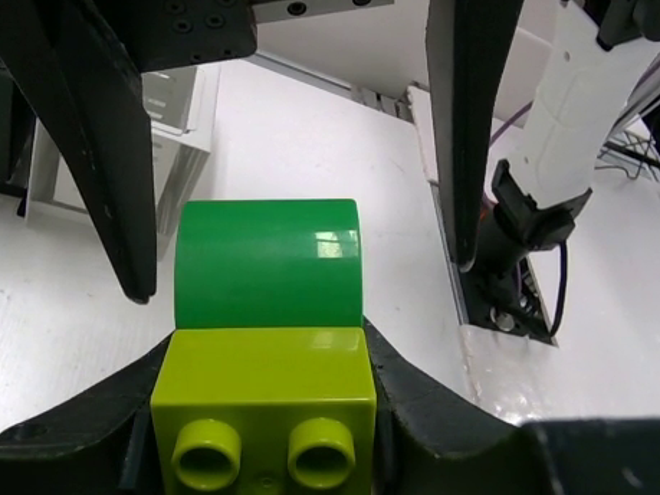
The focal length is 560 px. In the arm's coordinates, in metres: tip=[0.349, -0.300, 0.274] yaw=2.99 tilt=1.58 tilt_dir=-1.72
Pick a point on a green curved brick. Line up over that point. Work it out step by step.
Green curved brick: pixel (259, 264)
Spot straight below the gripper: (278, 325)
Gap right in the picture ≈ -0.019 m
Gap up in the picture ≈ -0.015 m, after correcting for the viewing angle (in raw pixels, the point is above the landing spot)
Picture right, in the arm's axes = (cos(yaw), sin(yaw)) = (cos(2.99), sin(2.99)) = (-0.989, 0.151)
Picture up, in the arm's axes = (-sin(yaw), cos(yaw)) = (-0.151, -0.989)
Move = gap right · picture right + gap up · picture up = -0.019 · (-0.989, 0.151) + (-0.015) · (-0.151, -0.989) = (0.021, 0.012) m
Target = tip + move = (0.349, -0.300) + (0.021, 0.012) = (0.370, -0.288) m
Length of the move = √(0.021² + 0.012²) = 0.024 m
Lined up before the move (within 0.02 m)? 0.024 ≥ 0.02, so no
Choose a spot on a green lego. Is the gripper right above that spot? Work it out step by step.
Green lego: pixel (265, 410)
Spot straight below the gripper: (278, 325)
Gap right in the picture ≈ -0.016 m
Gap up in the picture ≈ -0.045 m
Picture right, in the arm's axes = (cos(yaw), sin(yaw)) = (cos(2.99), sin(2.99)) = (-0.989, 0.151)
Picture up, in the arm's axes = (-sin(yaw), cos(yaw)) = (-0.151, -0.989)
Move = gap right · picture right + gap up · picture up = -0.016 · (-0.989, 0.151) + (-0.045) · (-0.151, -0.989) = (0.023, 0.042) m
Target = tip + move = (0.349, -0.300) + (0.023, 0.042) = (0.372, -0.258) m
Length of the move = √(0.023² + 0.042²) = 0.048 m
Lined up (within 0.02 m)? 0.048 ≥ 0.02, so no
